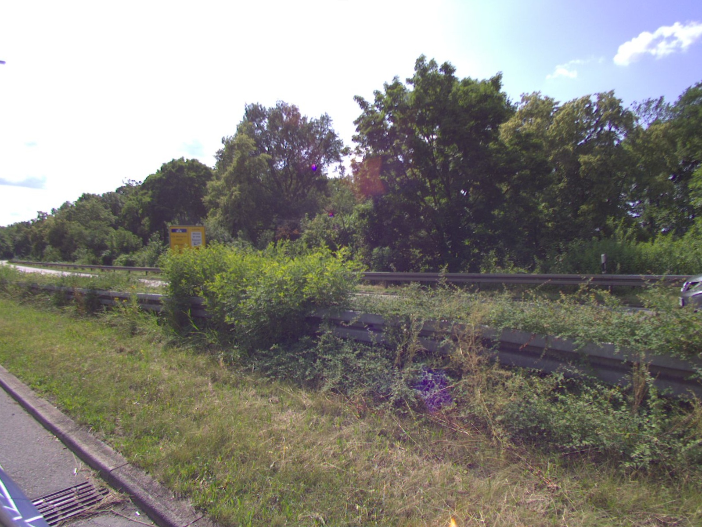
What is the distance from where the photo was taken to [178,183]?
69.1 meters

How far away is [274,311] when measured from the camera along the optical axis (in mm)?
4914

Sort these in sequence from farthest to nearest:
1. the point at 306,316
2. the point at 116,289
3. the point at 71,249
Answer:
the point at 71,249
the point at 116,289
the point at 306,316

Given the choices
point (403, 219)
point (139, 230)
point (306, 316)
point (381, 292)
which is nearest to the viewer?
point (306, 316)

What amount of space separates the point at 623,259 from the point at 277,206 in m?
30.4

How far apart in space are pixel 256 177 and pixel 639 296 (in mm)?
35390

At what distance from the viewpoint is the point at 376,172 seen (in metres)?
18.7

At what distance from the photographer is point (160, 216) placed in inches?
2667

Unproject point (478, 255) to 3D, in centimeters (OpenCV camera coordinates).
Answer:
(570, -36, 1967)

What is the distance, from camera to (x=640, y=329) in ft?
10.2

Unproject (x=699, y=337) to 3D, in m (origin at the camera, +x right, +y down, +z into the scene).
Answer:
(2.11, 0.44, 2.68)

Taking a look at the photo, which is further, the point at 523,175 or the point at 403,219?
the point at 403,219

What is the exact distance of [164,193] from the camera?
68758 mm

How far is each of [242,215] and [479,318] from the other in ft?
120

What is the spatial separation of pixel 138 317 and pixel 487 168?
1290 cm

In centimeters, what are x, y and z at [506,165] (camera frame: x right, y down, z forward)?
(587, -358, 1663)

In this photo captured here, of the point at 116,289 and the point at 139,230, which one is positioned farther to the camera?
the point at 139,230

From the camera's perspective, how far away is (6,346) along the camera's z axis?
7355mm

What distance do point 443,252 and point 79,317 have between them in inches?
559

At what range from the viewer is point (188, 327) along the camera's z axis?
651cm

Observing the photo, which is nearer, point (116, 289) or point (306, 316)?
point (306, 316)

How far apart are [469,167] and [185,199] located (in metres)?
61.0

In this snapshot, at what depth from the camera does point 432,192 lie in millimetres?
19797
